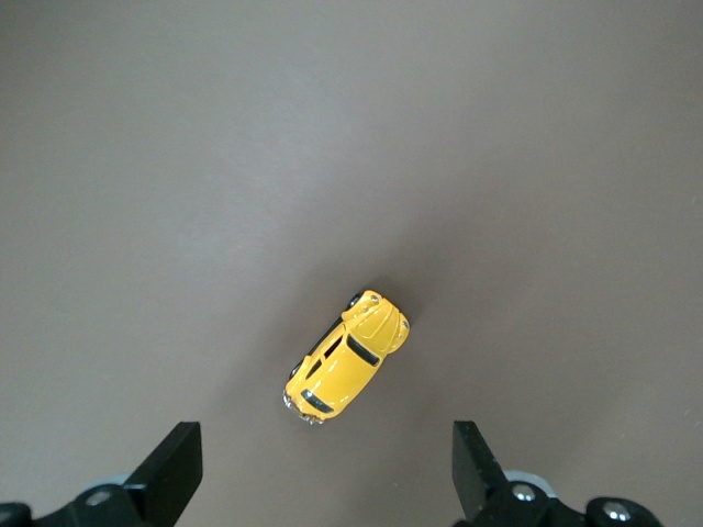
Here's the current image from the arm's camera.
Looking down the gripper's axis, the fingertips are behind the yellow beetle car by 13.1 centimetres.
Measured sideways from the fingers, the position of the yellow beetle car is 0.4 centimetres right.
